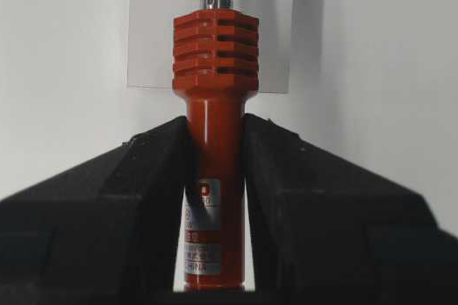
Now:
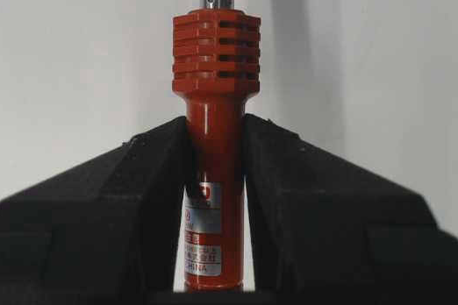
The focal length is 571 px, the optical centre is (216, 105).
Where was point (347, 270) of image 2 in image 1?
on the gripper
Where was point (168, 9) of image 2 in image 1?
hidden
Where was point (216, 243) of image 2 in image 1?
moved
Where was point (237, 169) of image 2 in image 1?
moved
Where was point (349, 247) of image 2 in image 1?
on the gripper
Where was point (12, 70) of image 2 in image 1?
out of view
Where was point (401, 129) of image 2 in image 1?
hidden
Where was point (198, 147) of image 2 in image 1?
moved
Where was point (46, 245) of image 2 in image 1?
on the gripper
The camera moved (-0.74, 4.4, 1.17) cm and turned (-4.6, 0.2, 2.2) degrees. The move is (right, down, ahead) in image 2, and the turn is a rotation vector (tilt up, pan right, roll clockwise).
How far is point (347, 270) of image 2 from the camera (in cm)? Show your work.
Match in image 1: it moves with the camera, so can't triangulate
Depth ≈ 7.2 cm
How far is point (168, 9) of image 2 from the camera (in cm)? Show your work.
Match in image 1: hidden, so can't triangulate
Depth ≈ 20.2 cm
